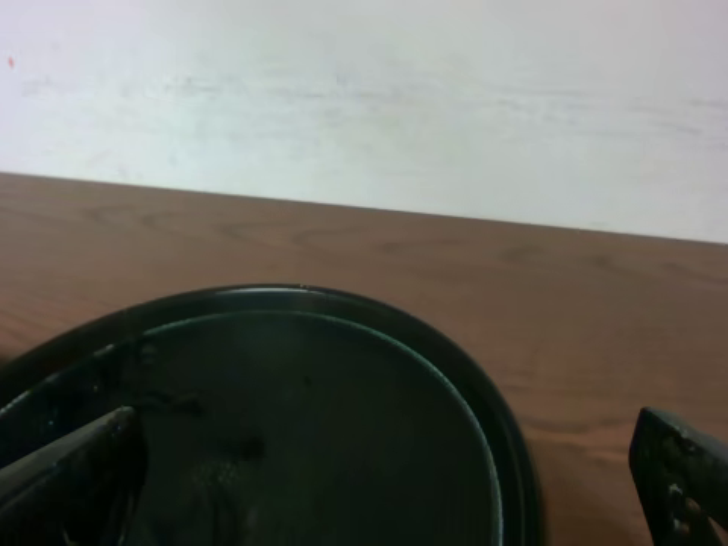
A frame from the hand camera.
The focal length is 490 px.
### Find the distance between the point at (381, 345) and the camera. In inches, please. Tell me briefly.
The depth is 15.0 inches.

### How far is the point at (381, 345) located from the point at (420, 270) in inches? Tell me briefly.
Approximately 5.0 inches.

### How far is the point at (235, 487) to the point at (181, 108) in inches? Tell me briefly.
20.5 inches

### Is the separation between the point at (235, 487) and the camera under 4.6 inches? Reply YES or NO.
NO

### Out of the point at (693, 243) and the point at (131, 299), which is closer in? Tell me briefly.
The point at (131, 299) is in front.

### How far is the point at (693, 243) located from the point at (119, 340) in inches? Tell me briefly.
That's roughly 22.6 inches.

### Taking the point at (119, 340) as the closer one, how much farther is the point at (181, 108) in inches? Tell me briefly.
Approximately 9.9 inches.

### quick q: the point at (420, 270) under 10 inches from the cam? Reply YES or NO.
NO

